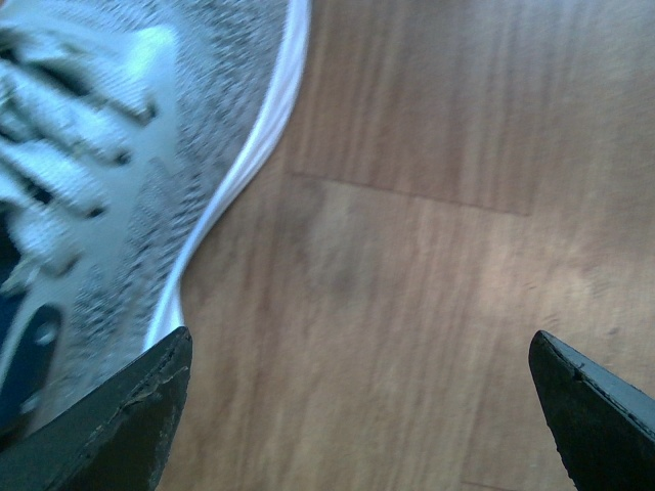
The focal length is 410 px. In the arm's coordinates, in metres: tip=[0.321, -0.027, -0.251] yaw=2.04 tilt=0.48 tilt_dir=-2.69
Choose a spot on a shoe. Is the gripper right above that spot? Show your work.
Shoe: pixel (123, 154)
Spot straight below the gripper: (342, 292)
Offset right in the image ≈ -0.057 m
Offset up in the image ≈ 0.044 m
Image right, in the arm's axes = (cos(yaw), sin(yaw)) = (cos(2.04), sin(2.04)) = (-0.452, 0.892)
Image up, in the arm's axes = (-sin(yaw), cos(yaw)) = (-0.892, -0.452)
Move = offset right × image right + offset up × image up = -0.057 × (-0.452, 0.892) + 0.044 × (-0.892, -0.452) = (-0.013, -0.071) m
Goal = tip + move = (0.321, -0.027) + (-0.013, -0.071) = (0.308, -0.098) m
Length of the move = √((-0.013)² + (-0.071)²) = 0.072 m
Lined up (within 0.02 m)? 0.072 ≥ 0.02, so no
